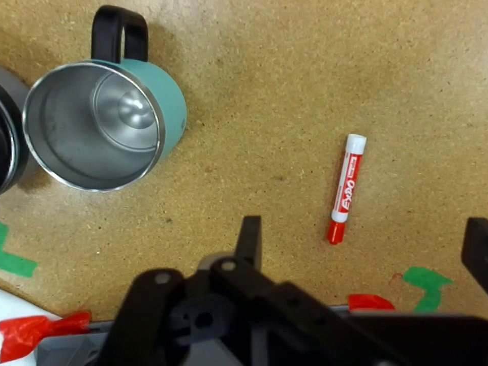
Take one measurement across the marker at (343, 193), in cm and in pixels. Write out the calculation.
Physical size ≈ 12.0 cm
Endpoints: (331, 244), (358, 134)
Size in the image = sqrt((358 - 331)^2 + (244 - 134)^2) = 113 px
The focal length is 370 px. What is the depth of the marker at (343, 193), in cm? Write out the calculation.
Depth = focal length * physical size / size in the image = 370 * 12.0 / 113 = 39.3 cm
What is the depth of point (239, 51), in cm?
34.2
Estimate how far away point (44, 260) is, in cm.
39.6
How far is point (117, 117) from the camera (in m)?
0.345
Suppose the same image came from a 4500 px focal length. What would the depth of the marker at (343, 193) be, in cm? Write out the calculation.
Depth = focal length * physical size / size in the image = 4500 * 12.0 / 113 = 477.9 cm
